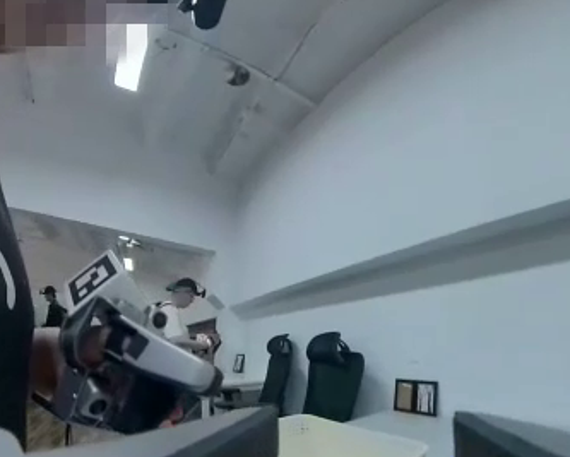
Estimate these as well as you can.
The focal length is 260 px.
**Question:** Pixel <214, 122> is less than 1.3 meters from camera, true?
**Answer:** no

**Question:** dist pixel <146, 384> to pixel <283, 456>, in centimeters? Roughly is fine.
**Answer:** Looks like 48 centimeters.

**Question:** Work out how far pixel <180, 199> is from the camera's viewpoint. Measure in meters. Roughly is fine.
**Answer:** I'd estimate 3.07 meters.

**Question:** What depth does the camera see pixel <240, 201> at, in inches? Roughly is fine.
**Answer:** Maybe 132 inches.

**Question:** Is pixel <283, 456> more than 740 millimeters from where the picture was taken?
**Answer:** no

